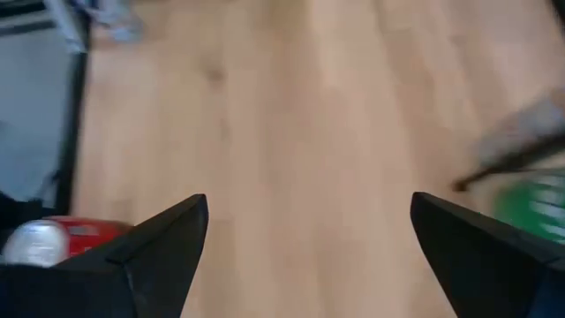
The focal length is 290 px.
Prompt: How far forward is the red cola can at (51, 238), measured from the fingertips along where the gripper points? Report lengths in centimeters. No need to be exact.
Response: 12cm.

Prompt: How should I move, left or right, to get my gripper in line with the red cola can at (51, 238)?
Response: Going by the photo, left.

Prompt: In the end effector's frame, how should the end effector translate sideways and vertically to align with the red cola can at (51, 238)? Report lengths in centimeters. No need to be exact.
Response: Move 22cm left and 10cm down.

